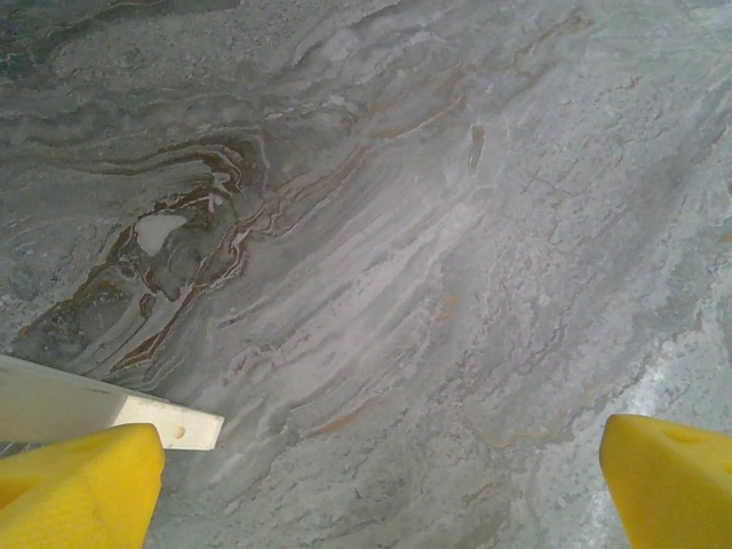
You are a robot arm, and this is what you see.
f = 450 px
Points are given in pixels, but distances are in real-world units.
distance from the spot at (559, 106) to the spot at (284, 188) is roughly 5.5 inches
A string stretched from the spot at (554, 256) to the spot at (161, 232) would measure 6.6 inches.
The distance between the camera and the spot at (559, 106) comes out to 8.6 inches.
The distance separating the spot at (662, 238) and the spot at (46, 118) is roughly 11.5 inches.
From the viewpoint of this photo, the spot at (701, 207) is 7.7 inches away.
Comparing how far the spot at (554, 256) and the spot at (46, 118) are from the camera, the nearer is the spot at (554, 256).
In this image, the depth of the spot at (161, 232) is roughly 7.6 inches.
